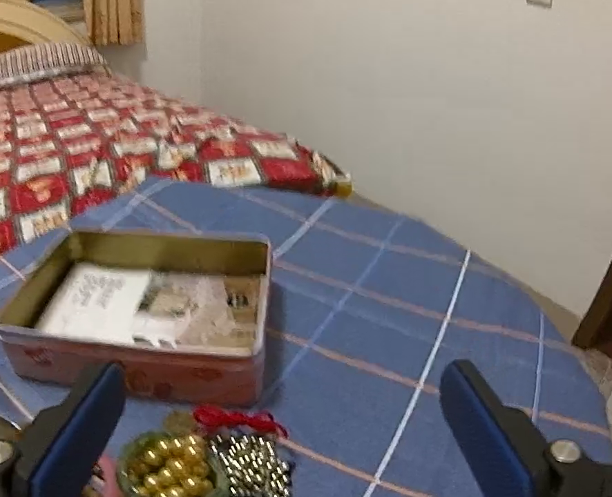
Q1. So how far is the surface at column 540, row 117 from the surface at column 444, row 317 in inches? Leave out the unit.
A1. 42.2

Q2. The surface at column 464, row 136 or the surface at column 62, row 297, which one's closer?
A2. surface at column 62, row 297

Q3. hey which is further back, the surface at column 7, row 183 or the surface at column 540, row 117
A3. surface at column 540, row 117

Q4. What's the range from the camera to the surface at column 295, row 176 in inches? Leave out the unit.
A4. 26.5

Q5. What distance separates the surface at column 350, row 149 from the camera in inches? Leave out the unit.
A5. 69.8

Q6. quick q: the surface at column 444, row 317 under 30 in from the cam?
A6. Yep

